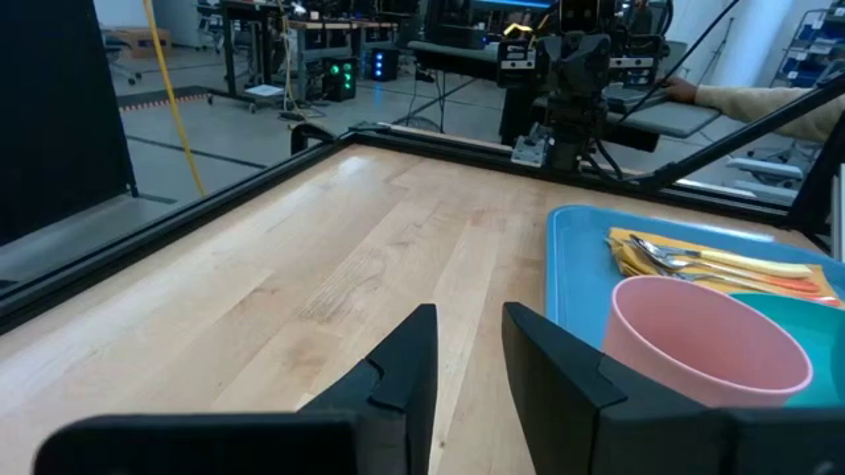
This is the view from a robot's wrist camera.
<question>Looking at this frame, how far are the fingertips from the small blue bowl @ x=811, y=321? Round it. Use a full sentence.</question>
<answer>The small blue bowl @ x=811, y=321 lies roughly 42 centimetres from the fingertips.</answer>
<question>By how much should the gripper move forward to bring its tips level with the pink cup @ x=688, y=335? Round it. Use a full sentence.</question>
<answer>The axial distance from the jaws to the pink cup @ x=688, y=335 is 10 centimetres.</answer>
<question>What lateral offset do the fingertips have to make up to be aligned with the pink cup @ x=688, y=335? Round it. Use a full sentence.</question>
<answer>Taken left-right from the claw, the pink cup @ x=688, y=335 is located 13 centimetres right.</answer>
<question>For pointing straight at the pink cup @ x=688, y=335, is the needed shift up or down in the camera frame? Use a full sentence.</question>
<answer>To point straight at the pink cup @ x=688, y=335, the robot's hand shifts in its camera picture down.</answer>
